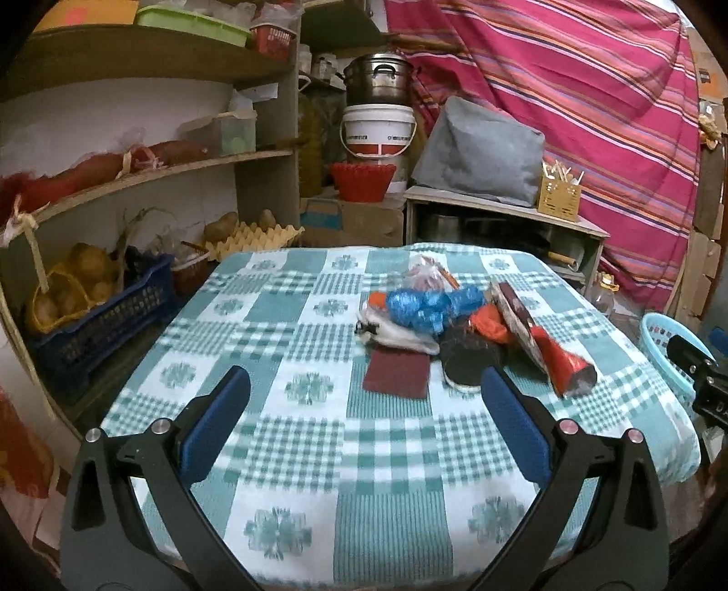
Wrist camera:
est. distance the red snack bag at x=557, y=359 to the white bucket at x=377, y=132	990 mm.
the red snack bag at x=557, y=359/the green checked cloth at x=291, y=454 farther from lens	The red snack bag.
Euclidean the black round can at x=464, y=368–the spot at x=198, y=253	594 mm.
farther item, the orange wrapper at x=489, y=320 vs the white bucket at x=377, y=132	The white bucket.
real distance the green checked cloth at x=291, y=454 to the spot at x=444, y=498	125 mm.
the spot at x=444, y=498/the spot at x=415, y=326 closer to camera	The spot at x=444, y=498.
